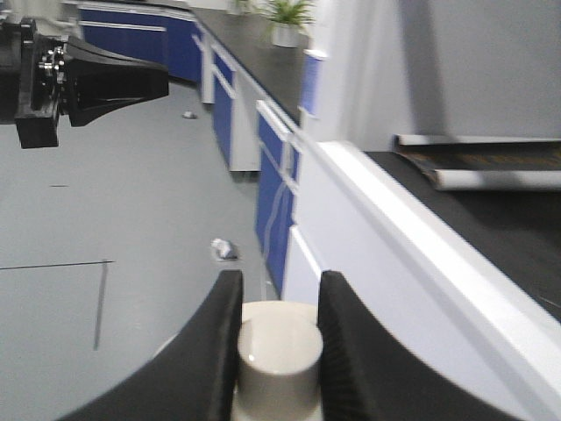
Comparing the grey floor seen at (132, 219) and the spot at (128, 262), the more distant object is the grey floor seen at (132, 219).
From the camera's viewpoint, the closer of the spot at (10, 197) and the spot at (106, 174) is the spot at (10, 197).
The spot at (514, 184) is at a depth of 72 cm.
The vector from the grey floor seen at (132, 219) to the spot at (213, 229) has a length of 39 cm.
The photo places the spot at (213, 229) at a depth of 210 cm.
